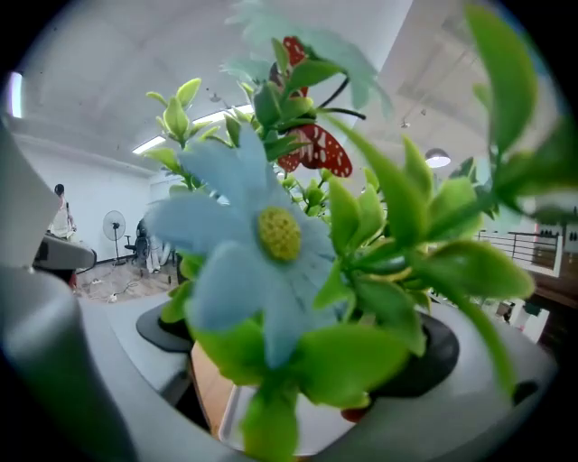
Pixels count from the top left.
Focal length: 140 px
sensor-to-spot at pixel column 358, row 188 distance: 5.19 m
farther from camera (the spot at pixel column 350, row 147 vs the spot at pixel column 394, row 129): the spot at pixel column 394, row 129
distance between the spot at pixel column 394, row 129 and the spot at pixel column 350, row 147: 2.26 m
